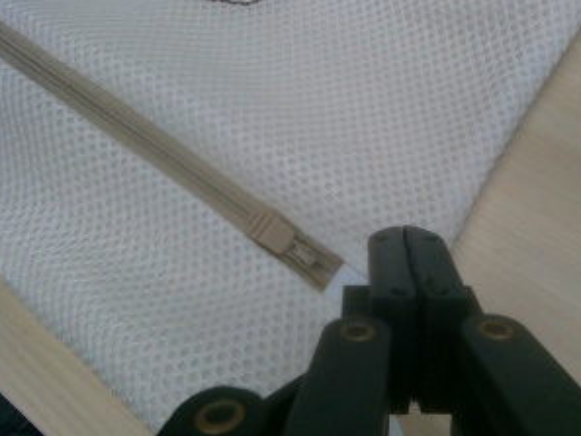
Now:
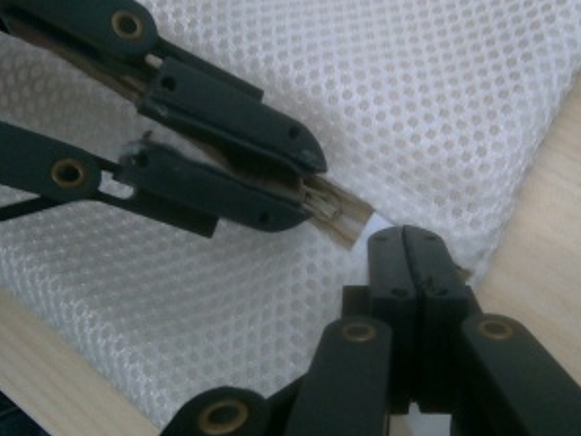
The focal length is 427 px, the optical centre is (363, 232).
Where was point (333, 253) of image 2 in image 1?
[309, 293]
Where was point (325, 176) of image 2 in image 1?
[304, 232]
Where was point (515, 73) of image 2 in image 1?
[449, 165]
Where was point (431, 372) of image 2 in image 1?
on the gripper
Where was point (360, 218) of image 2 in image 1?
[332, 268]
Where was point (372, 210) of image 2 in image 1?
[342, 262]
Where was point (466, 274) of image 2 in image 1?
hidden
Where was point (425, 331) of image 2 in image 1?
on the gripper
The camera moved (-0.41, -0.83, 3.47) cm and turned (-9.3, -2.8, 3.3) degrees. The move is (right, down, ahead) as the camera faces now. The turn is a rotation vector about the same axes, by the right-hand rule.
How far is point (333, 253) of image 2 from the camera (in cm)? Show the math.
In image 1: (309, 293)
Lens distortion: small
Corrected for the turn = (309, 293) rotated by (9.3, 2.8, -3.3) degrees = (332, 226)
Parallax in y = 226 - 253 = -27 px
Pixels from centre = 226 - 232 = -6 px
Depth = (focal length · move down - pixels from centre · move ahead) / parallax = (427 · (-0.83) - (-6) · 3.47) / (-27) = (-354.41 - (-20.82)) / (-27) = -333.59 / (-27) = 12.4 cm
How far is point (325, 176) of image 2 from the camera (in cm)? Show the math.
In image 1: (304, 232)
Lens distortion: small
Corrected for the turn = (304, 232) rotated by (9.3, 2.8, -3.3) degrees = (323, 165)
Parallax in y = 165 - 176 = -11 px
Pixels from centre = 165 - 232 = -67 px
Depth = (focal length · move down - pixels from centre · move ahead) / parallax = (427 · (-0.83) - (-67) · 3.47) / (-11) = (-354.41 - (-232.49)) / (-11) = -121.92 / (-11) = 11.1 cm
